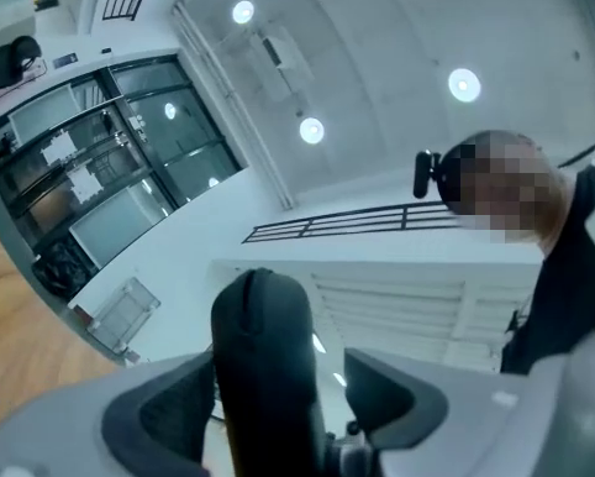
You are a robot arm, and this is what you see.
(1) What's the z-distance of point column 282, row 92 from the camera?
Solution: Estimated at 352.4cm.
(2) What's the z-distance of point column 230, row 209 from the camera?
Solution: Estimated at 368.4cm.
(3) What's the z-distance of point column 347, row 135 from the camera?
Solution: Estimated at 398.2cm.
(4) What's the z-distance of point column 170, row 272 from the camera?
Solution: Estimated at 261.0cm.
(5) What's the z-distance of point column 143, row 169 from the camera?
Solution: Estimated at 261.8cm.
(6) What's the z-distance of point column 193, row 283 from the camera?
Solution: Estimated at 288.1cm.
